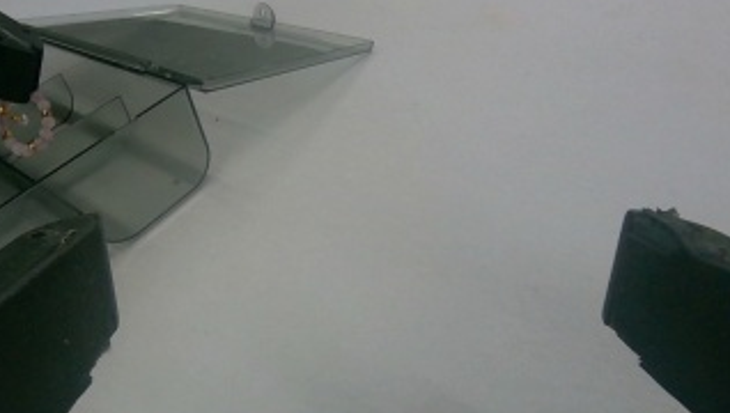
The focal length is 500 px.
What's farther from the viewpoint: the box seen at x=145, y=152 or the spot at x=398, y=375?
Looks like the box seen at x=145, y=152.

Camera-to-spot at x=409, y=223 range? No need to be exact.
Looks like 0.19 metres.

Depth difference? the spot at x=203, y=26 vs. the spot at x=265, y=111. No need to be exact.
Approximately 0.09 metres.

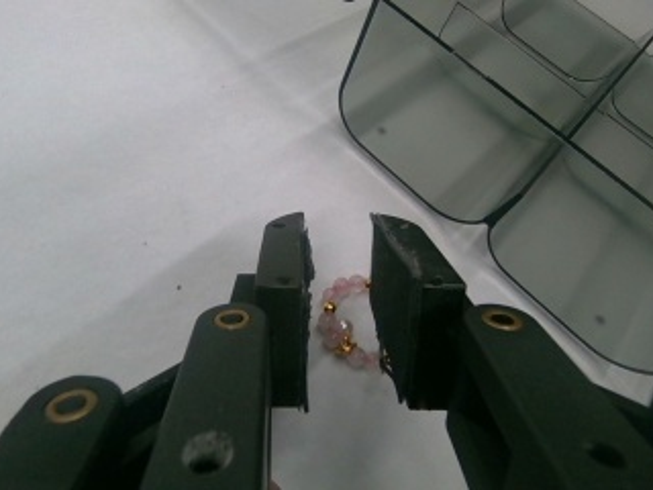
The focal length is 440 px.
What's farther from the viewpoint: the spot at x=325, y=45 or the spot at x=78, y=201?
Looks like the spot at x=325, y=45.

Camera-to-spot at x=101, y=99 range? No need to be exact.
Looks like 0.13 metres.

Depth difference? the spot at x=327, y=72 vs. the spot at x=435, y=254. No need to be exact.
Approximately 0.08 metres.

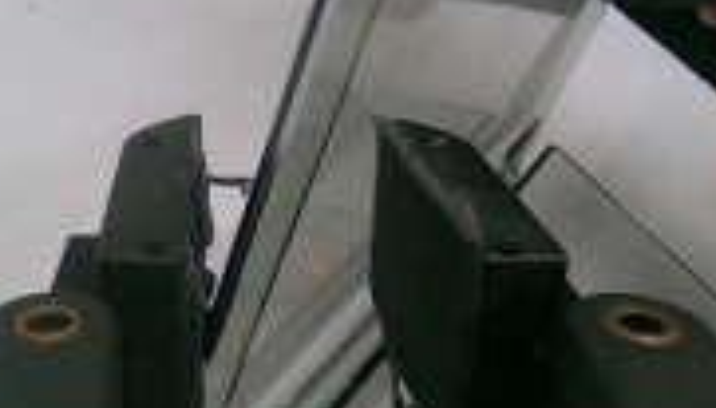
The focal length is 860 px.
What's farther from the viewpoint: the spot at x=690, y=128 or the spot at x=5, y=247?
Looks like the spot at x=690, y=128.

Camera-to-spot at x=504, y=318 range? No need to be exact.
Looks like 0.08 metres.

Depth difference? the spot at x=650, y=156 vs. the spot at x=413, y=334. No need to be exact.
Approximately 0.32 metres.

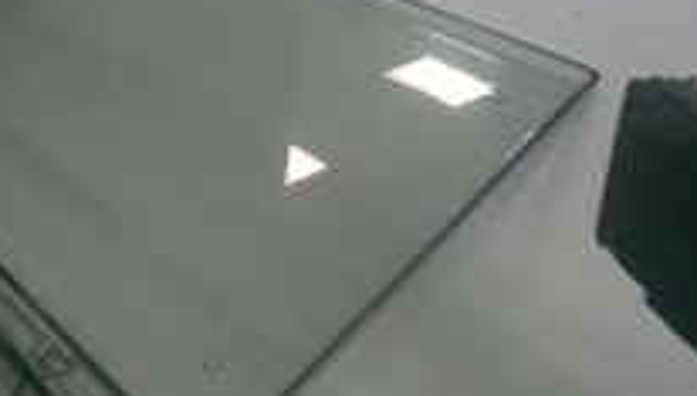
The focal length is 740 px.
What's farther from the viewpoint: the spot at x=691, y=299 or the spot at x=76, y=32?
Looks like the spot at x=76, y=32.

Camera-to-spot at x=187, y=306 range? No need to be exact.
Looks like 0.16 metres.

